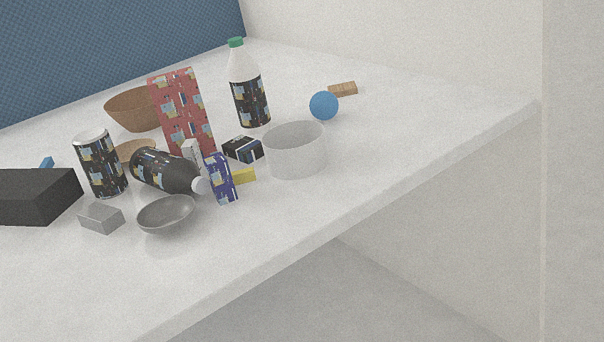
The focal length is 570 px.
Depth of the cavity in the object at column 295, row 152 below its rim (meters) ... 0.058
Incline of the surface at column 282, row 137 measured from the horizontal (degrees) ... 89
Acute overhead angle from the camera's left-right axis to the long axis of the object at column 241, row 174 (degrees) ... 9
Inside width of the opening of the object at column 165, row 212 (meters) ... 0.094
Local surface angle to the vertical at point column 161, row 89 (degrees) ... 0
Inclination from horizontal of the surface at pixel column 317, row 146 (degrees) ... 89
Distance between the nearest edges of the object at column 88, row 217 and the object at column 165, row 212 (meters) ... 0.042
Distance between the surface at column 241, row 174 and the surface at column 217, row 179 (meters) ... 0.075
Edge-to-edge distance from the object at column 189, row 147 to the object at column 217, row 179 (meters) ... 0.091
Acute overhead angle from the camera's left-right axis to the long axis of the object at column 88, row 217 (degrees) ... 36
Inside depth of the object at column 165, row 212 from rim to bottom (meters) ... 0.026
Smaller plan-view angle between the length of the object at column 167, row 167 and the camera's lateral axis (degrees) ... 44
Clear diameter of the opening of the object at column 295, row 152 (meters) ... 0.112
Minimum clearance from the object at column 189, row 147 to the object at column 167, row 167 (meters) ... 0.005
